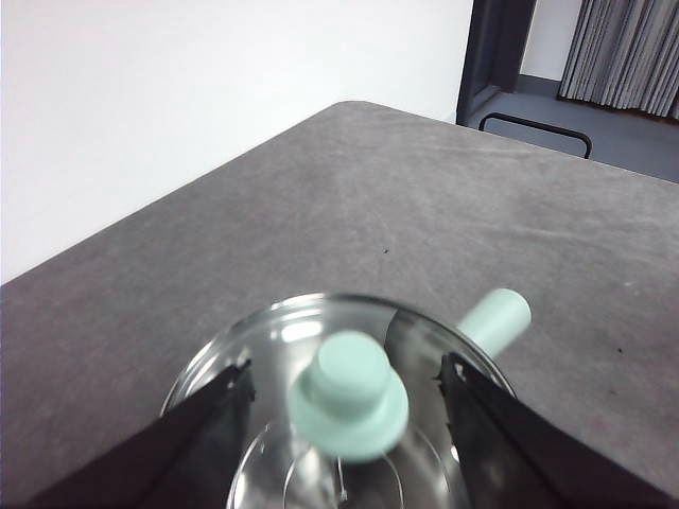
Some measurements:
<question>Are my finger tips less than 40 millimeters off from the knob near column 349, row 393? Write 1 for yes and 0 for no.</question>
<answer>0</answer>
